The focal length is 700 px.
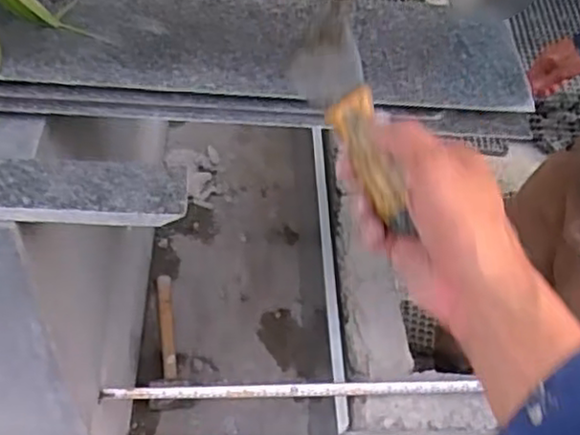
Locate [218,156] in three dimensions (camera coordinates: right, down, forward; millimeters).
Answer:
(-210, -180, 2051)

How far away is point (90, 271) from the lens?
1.00 metres

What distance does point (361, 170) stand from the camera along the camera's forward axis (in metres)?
0.45

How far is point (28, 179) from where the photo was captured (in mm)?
639

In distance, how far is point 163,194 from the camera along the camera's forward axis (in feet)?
2.10

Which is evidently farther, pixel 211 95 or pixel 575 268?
pixel 575 268

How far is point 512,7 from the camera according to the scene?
264.9 centimetres

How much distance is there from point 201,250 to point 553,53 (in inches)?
38.98

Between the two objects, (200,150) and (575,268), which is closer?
(575,268)

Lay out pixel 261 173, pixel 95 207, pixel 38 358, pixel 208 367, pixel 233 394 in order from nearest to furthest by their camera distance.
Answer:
pixel 95 207, pixel 38 358, pixel 233 394, pixel 208 367, pixel 261 173

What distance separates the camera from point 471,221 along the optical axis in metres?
0.37

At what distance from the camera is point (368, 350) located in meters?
1.25

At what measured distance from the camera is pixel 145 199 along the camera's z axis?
0.64 m

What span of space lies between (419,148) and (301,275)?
141.9 centimetres

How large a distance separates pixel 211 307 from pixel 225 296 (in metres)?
0.05

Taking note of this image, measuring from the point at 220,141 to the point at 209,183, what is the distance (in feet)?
0.58

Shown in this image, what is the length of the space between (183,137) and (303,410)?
91.5 cm

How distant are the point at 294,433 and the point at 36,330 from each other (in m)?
0.87

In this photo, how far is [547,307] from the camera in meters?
0.35

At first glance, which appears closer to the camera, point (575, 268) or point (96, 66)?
point (96, 66)

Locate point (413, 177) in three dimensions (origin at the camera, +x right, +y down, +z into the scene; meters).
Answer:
(0.070, -0.023, 0.393)

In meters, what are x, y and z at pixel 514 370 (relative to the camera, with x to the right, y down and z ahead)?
(0.116, 0.079, 0.359)

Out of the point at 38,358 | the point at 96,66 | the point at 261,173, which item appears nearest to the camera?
the point at 96,66
